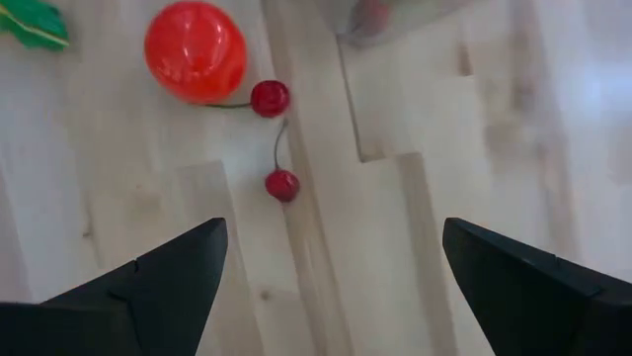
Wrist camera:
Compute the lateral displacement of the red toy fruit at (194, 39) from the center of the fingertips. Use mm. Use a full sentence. The left/right gap between the gripper fingers and the red toy fruit at (194, 39) measures 72 mm to the left.
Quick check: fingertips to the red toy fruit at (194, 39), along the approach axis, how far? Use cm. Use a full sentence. Along where the gripper points, the separation between its tips and the red toy fruit at (194, 39) is 8.0 cm.
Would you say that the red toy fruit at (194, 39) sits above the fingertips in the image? Yes.
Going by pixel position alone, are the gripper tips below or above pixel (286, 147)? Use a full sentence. In the photo, the gripper tips are below pixel (286, 147).
